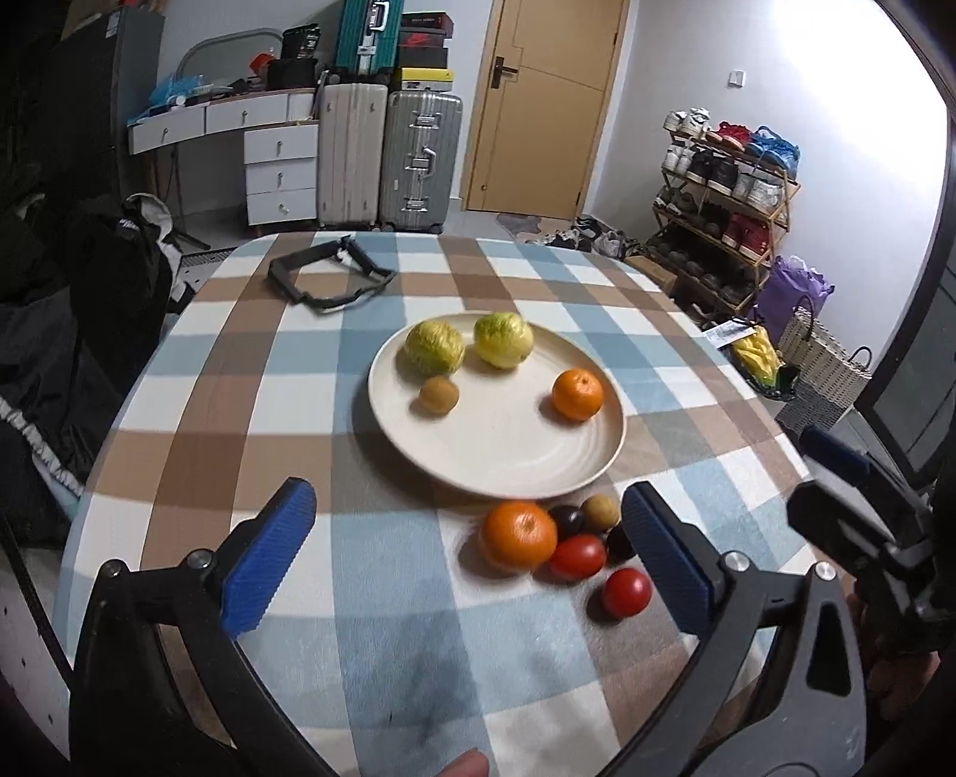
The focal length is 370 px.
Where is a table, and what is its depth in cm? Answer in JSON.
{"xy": [383, 628], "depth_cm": 15.4}
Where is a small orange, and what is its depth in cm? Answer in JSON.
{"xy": [577, 395], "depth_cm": 27.4}
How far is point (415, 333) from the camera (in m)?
0.28
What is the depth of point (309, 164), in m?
1.36
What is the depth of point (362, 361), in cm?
31.2
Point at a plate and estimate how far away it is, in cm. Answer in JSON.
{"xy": [514, 461], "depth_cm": 25.1}
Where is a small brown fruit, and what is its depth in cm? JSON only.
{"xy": [440, 396], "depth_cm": 25.8}
